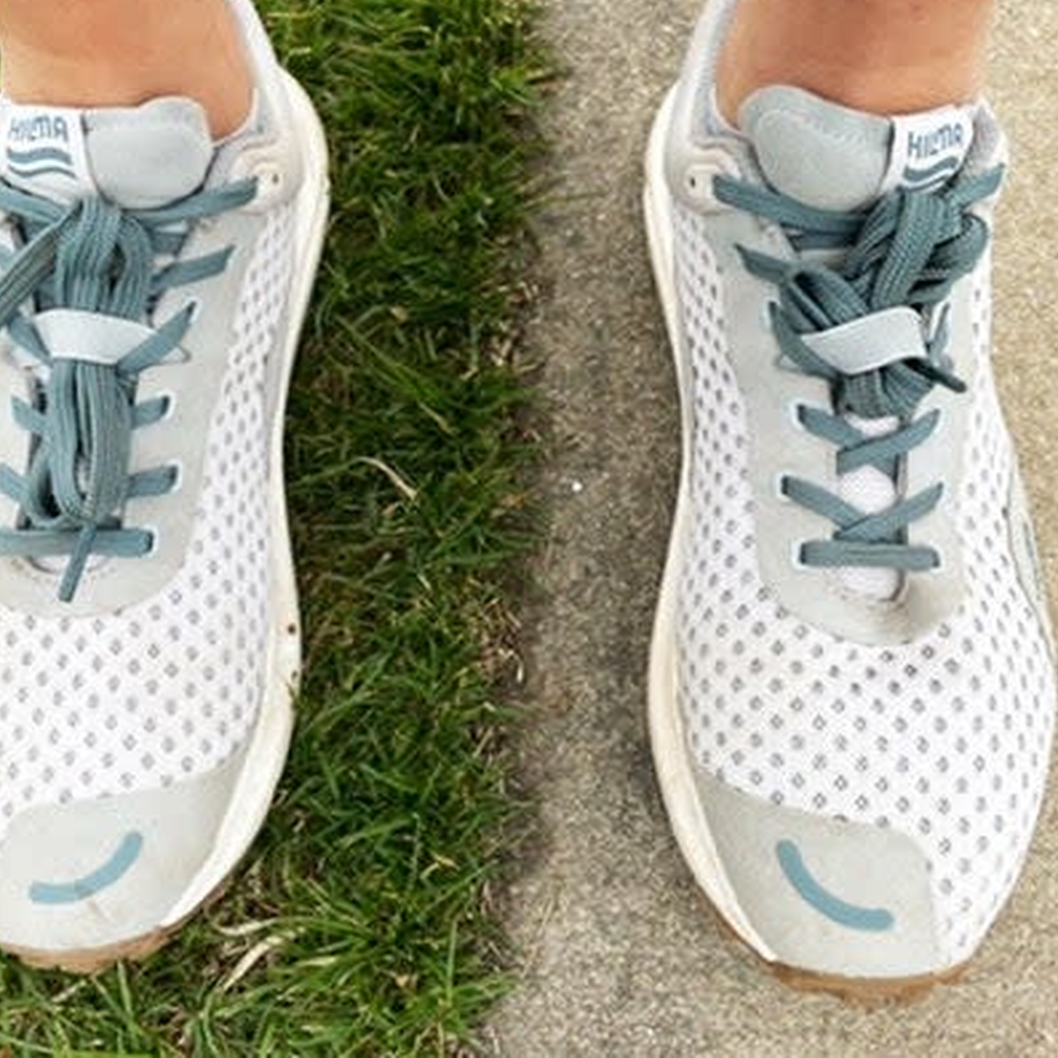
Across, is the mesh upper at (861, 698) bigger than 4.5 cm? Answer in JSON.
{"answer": true}
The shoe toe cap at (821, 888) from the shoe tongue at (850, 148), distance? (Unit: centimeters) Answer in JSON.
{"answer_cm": 18.3}
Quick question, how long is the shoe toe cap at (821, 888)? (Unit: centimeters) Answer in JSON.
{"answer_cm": 7.2}
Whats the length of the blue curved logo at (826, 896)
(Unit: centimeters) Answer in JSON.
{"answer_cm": 3.2}
